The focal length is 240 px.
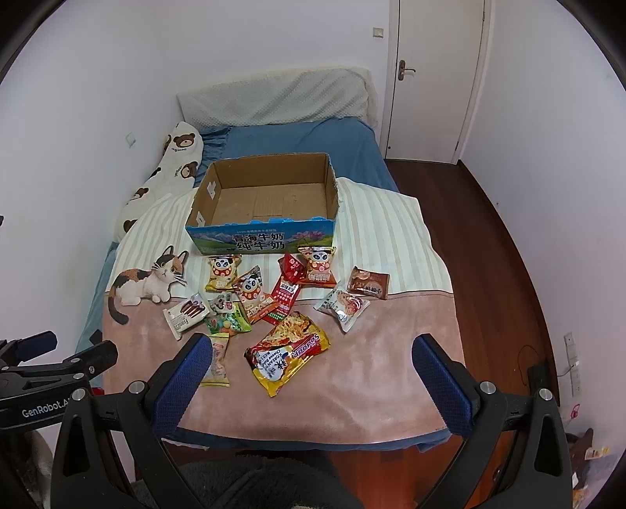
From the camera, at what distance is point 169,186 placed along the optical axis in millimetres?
1217

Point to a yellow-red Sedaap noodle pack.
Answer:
[288, 354]

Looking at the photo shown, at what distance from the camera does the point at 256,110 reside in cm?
166.3

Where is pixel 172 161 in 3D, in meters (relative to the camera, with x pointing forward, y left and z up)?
(1.300, 0.868, 0.666)

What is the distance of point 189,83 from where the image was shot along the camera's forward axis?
1.380 meters

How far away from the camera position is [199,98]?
58.49 inches

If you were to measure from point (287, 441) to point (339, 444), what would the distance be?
0.348 ft

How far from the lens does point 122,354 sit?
0.456m

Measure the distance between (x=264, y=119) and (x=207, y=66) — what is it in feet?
2.285

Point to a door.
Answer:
[434, 78]

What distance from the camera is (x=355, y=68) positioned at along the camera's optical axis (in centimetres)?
141.5

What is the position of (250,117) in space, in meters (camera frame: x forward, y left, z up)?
(1.708, 0.454, 1.221)

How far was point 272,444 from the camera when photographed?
0.395 metres

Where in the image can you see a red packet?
(288,292)

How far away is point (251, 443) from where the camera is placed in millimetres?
395

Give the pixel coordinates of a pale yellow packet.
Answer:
(217, 362)

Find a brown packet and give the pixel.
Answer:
[369,283]

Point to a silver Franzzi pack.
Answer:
(186, 313)
